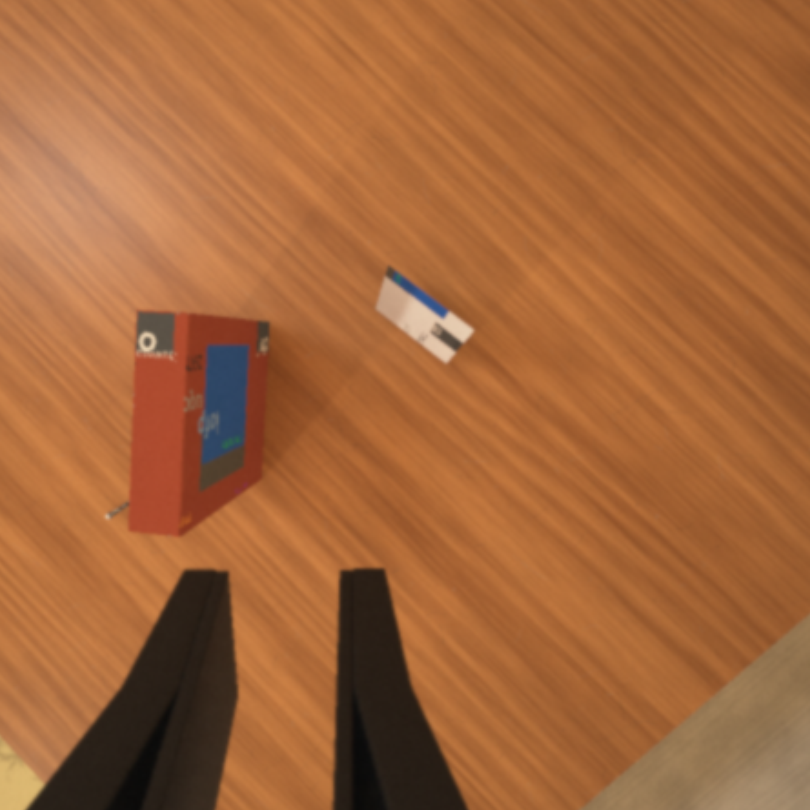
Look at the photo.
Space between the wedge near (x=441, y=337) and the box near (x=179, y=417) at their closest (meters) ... 0.073 m
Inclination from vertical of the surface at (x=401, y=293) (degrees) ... 19°
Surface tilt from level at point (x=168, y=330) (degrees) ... 0°
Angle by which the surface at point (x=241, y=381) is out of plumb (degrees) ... 0°
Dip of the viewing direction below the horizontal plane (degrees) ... 83°
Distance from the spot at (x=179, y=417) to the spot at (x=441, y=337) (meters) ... 0.168 m
